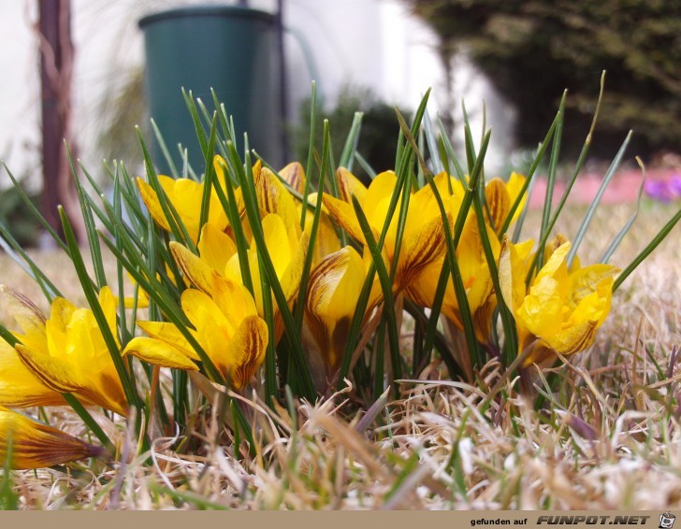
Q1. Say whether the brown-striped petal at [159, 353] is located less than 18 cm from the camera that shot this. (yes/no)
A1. no

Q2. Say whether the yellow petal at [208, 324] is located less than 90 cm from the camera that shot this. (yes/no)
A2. yes

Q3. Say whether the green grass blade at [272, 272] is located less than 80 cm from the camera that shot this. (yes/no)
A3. yes

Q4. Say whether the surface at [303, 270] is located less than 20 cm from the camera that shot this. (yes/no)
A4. no

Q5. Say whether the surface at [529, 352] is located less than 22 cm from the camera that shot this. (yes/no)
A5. no

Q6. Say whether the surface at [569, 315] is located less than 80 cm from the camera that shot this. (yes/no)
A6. yes

